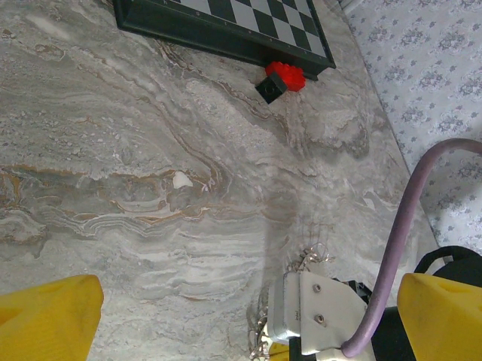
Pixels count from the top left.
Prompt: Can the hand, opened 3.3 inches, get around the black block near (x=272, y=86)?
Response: Yes.

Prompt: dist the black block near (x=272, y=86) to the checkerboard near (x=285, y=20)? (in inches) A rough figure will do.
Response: Approximately 5 inches.

